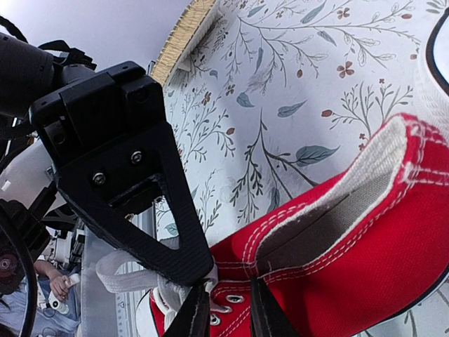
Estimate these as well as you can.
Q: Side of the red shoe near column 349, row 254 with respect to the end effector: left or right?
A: right
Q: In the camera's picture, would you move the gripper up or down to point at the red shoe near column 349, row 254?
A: up
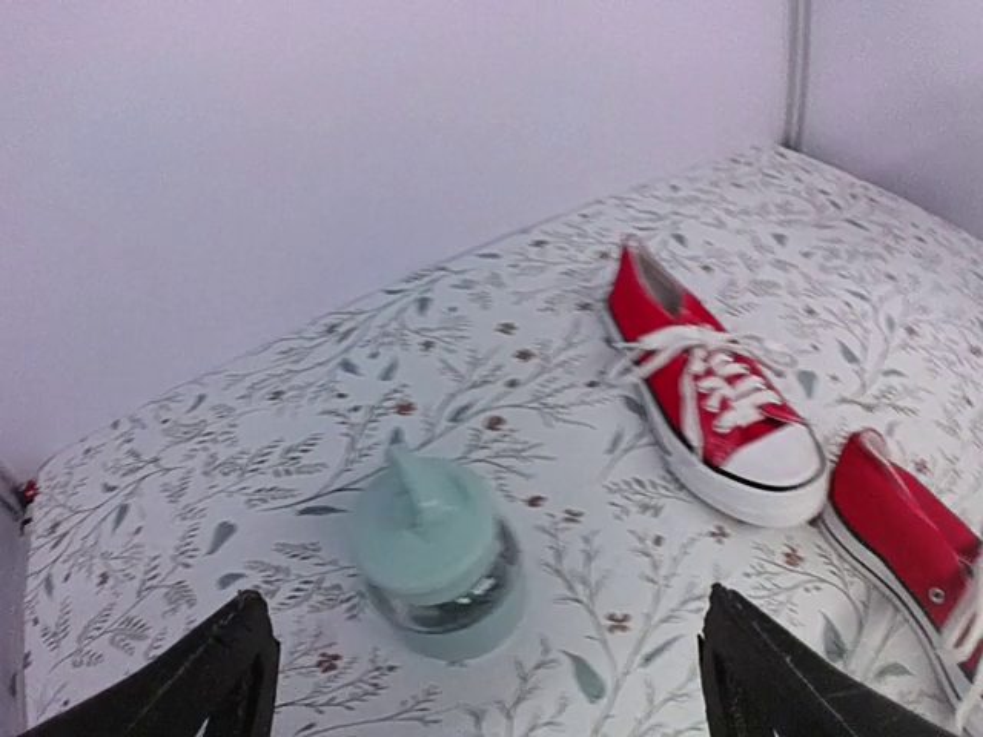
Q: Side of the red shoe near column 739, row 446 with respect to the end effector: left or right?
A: right
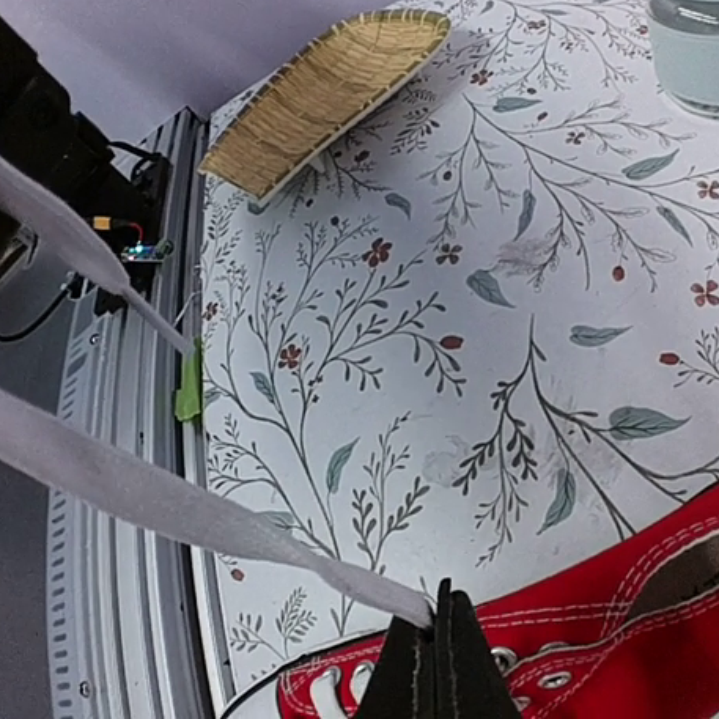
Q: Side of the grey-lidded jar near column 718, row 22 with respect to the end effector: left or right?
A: right
